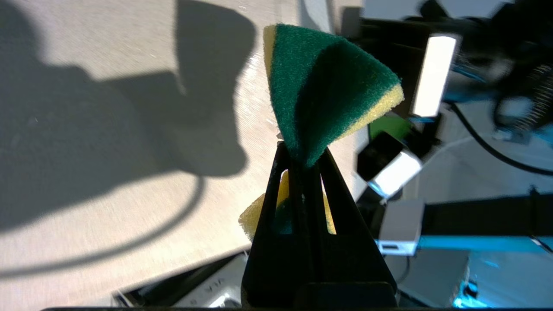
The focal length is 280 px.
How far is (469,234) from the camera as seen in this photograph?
419 millimetres

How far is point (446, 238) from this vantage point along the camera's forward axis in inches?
17.58

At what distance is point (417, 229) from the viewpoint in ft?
1.585

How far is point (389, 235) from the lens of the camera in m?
0.513

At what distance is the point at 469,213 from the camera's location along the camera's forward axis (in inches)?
16.99
